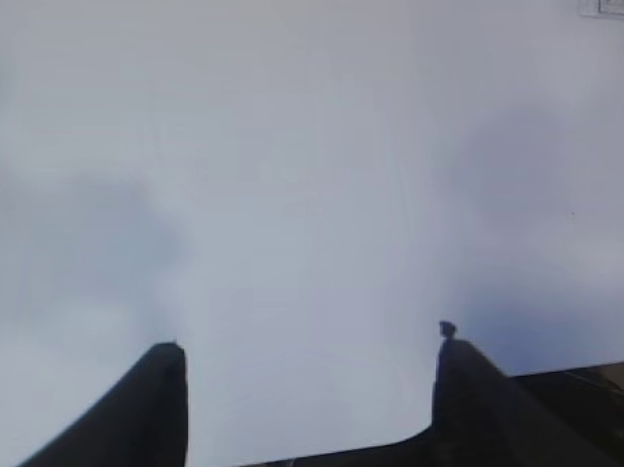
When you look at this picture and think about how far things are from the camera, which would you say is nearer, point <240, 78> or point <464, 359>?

point <464, 359>

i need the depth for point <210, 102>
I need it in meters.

0.362 m

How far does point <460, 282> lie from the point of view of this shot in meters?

0.366 m

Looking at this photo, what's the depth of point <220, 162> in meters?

0.359 m

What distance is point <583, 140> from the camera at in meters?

0.381 m

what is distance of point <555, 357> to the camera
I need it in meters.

0.368 m

